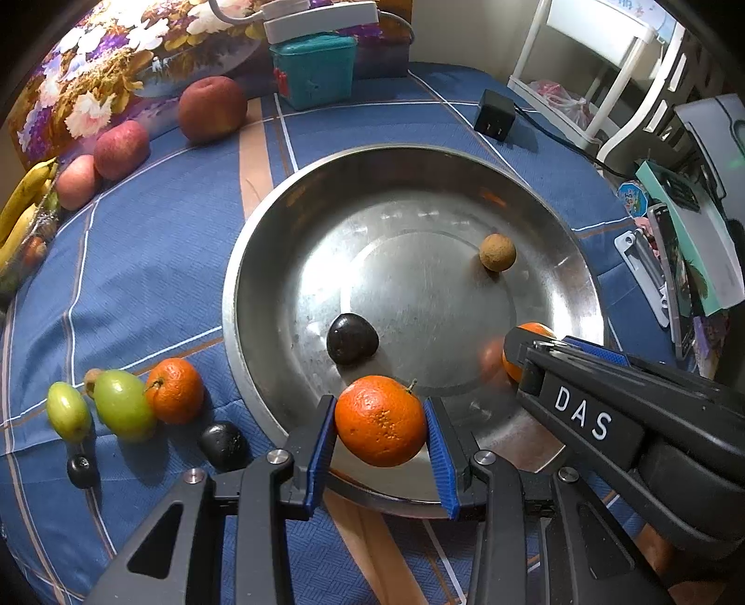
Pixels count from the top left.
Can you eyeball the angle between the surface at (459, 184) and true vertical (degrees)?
About 37°
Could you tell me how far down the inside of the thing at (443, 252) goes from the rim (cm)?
About 2.9 centimetres
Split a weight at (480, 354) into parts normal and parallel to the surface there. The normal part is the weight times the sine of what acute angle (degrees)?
About 88°
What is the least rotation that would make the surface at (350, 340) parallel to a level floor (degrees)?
About 17°
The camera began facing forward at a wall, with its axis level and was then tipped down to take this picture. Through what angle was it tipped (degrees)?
About 66°
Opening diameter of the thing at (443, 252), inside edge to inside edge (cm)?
About 21.1 centimetres
